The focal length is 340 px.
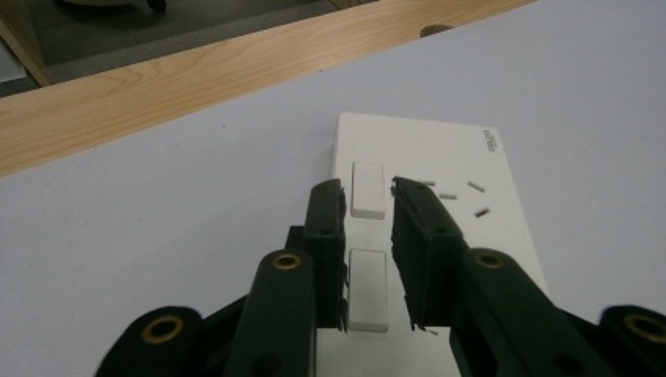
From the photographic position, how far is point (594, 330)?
0.06 meters

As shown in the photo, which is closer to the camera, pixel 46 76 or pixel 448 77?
pixel 448 77

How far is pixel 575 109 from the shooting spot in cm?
23.5

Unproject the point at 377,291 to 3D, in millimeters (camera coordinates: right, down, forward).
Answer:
(16, 37, 121)

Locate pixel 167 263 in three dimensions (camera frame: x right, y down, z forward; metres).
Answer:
(-0.072, 0.033, 0.148)

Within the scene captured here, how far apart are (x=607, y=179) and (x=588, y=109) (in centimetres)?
6.6

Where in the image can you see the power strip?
[468,226]

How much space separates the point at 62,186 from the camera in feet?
0.55

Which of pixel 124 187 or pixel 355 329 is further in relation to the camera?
pixel 124 187

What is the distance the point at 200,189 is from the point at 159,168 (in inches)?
1.05

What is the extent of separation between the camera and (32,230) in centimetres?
15.2

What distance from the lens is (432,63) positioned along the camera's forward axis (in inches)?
9.96

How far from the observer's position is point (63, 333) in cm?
12.9

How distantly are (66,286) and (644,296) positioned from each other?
0.26 m

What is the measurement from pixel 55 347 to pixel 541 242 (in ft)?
0.70

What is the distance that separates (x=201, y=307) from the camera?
0.14 meters

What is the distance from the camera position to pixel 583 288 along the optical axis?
0.511 ft

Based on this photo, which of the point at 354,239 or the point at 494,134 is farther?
the point at 494,134
